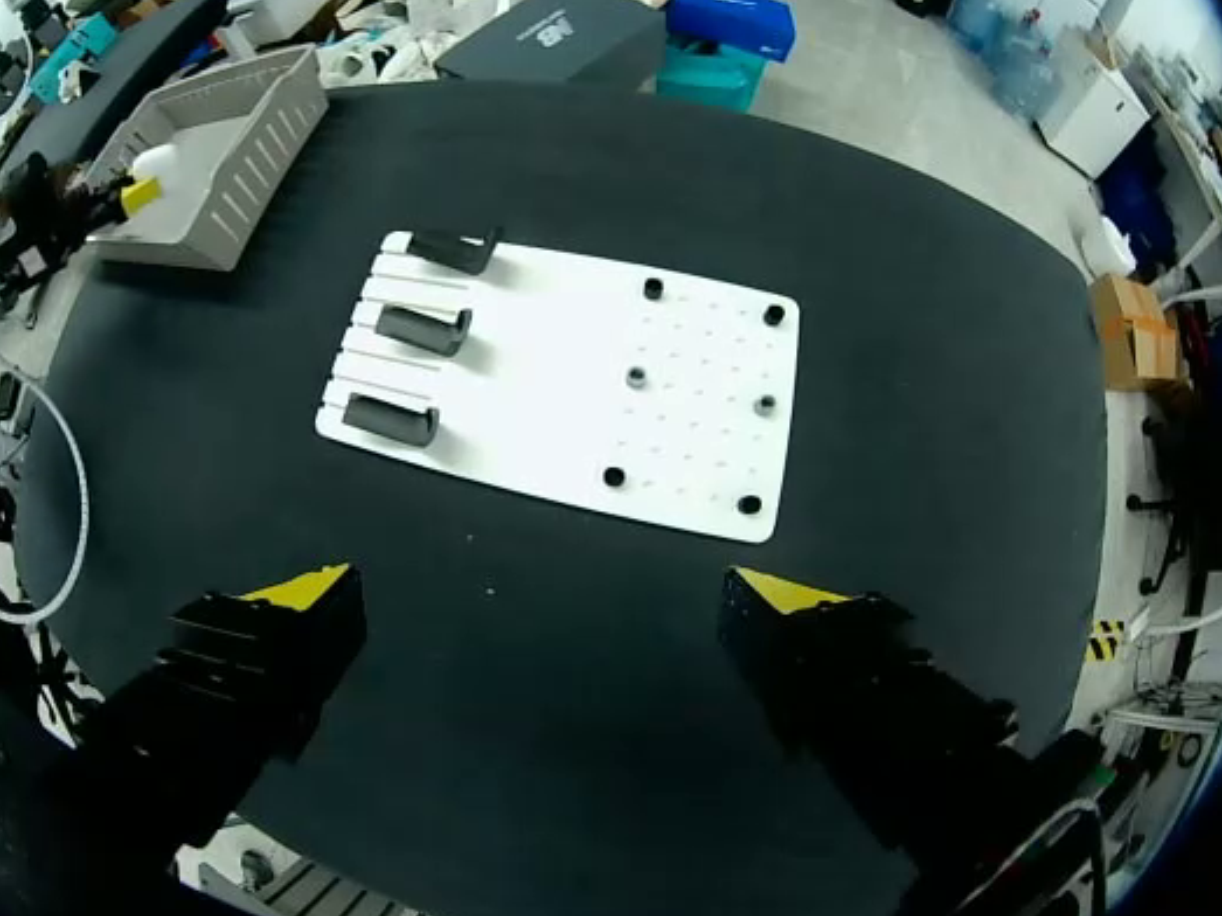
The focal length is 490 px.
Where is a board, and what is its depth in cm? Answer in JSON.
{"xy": [699, 391], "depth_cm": 28.6}
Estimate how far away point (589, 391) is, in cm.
29.4
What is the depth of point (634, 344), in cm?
29.9
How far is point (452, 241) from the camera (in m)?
0.310
